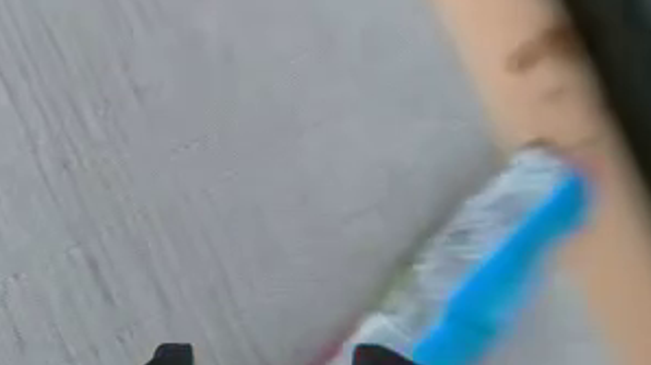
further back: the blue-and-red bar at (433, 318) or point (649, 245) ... point (649, 245)
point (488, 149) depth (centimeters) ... 24.5
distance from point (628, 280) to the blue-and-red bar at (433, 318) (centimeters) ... 7.6
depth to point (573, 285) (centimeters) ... 24.4
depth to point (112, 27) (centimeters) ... 22.2
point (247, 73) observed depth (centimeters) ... 23.0
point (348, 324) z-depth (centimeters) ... 22.5
